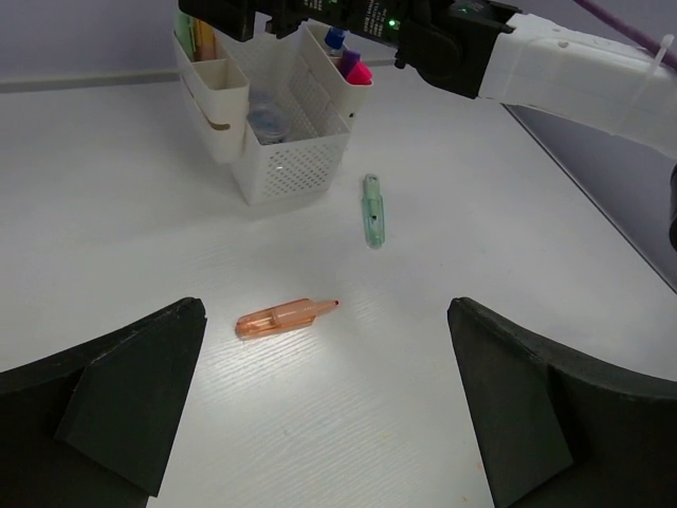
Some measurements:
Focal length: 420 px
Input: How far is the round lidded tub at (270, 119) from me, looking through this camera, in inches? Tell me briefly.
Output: The depth of the round lidded tub at (270, 119) is 21.3 in.
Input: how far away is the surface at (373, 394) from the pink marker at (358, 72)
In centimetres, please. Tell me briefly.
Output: From the pink marker at (358, 72) to the surface at (373, 394) it is 36.9 cm.
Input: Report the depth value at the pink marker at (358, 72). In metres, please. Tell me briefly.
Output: Measured from the camera, the pink marker at (358, 72) is 0.491 m away.
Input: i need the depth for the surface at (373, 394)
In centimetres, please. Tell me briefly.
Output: From the lens, the surface at (373, 394) is about 43.3 cm away.
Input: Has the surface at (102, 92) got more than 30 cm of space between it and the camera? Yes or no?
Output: yes
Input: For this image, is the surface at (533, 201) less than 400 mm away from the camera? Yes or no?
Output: no
